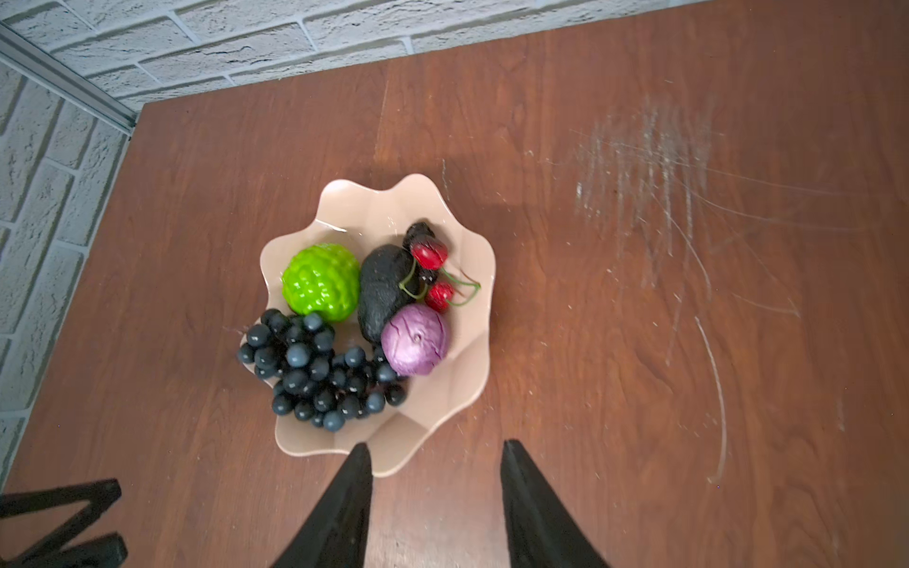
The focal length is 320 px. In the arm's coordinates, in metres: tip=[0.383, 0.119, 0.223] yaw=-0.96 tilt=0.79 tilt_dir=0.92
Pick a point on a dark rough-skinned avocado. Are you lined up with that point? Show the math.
Dark rough-skinned avocado: pixel (383, 270)
Going straight down, the gripper lands at: (503, 401)
Error right in the picture ~ -0.096 m
Error up in the picture ~ 0.110 m
Picture right, in the arm's axes = (cos(yaw), sin(yaw)) = (cos(-0.96), sin(-0.96)) = (0.574, -0.819)
Picture up, in the arm's axes = (-sin(yaw), cos(yaw)) = (0.819, 0.574)
Move = error right * picture right + error up * picture up = -0.096 * (0.574, -0.819) + 0.110 * (0.819, 0.574) = (0.035, 0.142) m
Goal = tip + move = (0.383, 0.119) + (0.035, 0.142) = (0.418, 0.261) m
Distance to move = sqrt(0.035**2 + 0.142**2) = 0.146 m
Lined up (within 0.02 m)? 0.146 >= 0.02, so no
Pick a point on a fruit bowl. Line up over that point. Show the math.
Fruit bowl: pixel (364, 217)
Going straight down, the gripper lands at: (503, 401)
Error right in the picture ~ -0.133 m
Error up in the picture ~ 0.176 m
Picture right, in the arm's axes = (cos(yaw), sin(yaw)) = (cos(-0.96), sin(-0.96)) = (0.574, -0.819)
Picture up, in the arm's axes = (-sin(yaw), cos(yaw)) = (0.819, 0.574)
Move = error right * picture right + error up * picture up = -0.133 * (0.574, -0.819) + 0.176 * (0.819, 0.574) = (0.068, 0.210) m
Goal = tip + move = (0.383, 0.119) + (0.068, 0.210) = (0.451, 0.329) m
Distance to move = sqrt(0.068**2 + 0.210**2) = 0.221 m
Already lined up (within 0.02 m)? 0.221 >= 0.02, so no
